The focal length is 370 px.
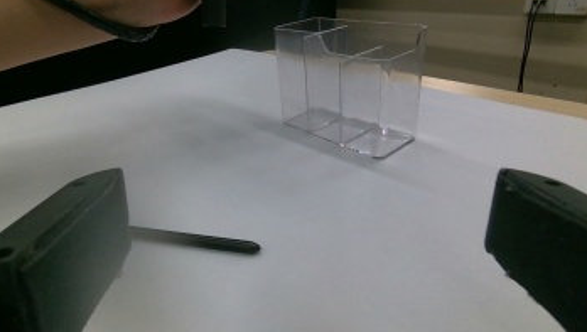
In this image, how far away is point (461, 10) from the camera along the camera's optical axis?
4.677 feet

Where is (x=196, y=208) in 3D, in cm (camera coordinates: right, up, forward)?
(-7.2, -3.1, 27.1)

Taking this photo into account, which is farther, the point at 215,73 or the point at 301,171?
the point at 215,73

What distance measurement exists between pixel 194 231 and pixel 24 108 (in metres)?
0.428

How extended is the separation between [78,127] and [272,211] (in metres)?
0.301

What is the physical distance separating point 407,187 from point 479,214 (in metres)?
0.052

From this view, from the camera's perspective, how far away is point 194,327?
7.19 inches

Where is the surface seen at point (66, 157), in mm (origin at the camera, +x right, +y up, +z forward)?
(-228, 8, 354)

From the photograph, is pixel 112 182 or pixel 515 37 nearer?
pixel 112 182

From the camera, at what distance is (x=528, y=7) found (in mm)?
1262

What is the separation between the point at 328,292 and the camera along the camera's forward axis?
0.198 metres

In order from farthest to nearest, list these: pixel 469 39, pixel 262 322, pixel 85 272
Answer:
pixel 469 39
pixel 262 322
pixel 85 272

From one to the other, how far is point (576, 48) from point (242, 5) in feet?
3.647

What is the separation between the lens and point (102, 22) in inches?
11.44

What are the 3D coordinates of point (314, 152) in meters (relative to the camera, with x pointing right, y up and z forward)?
(0.019, 0.012, 0.335)

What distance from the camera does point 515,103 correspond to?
17.61 inches

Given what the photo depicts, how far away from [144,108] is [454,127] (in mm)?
365

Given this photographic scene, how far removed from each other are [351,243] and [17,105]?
0.546 m

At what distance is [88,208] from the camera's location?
0.068m

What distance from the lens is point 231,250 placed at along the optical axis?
22.8 centimetres

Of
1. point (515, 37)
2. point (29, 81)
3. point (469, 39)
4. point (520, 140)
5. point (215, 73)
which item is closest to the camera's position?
point (520, 140)

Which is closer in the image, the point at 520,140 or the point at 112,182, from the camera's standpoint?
the point at 112,182

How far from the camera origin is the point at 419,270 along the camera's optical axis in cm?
20.8
